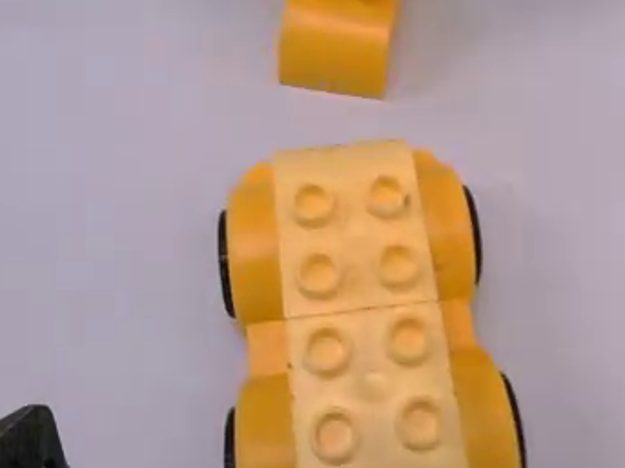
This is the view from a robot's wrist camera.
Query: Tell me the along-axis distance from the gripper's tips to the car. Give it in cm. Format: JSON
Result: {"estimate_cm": 4.1}
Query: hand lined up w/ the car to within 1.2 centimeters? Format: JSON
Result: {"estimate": false}
